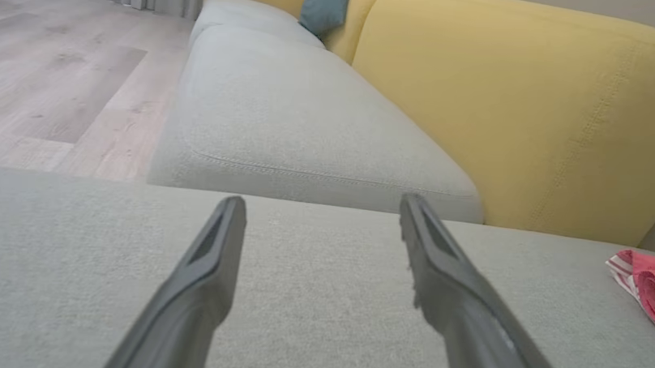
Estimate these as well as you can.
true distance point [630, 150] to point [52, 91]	64.5 inches
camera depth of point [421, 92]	41.4 inches
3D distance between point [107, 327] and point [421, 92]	38.0 inches
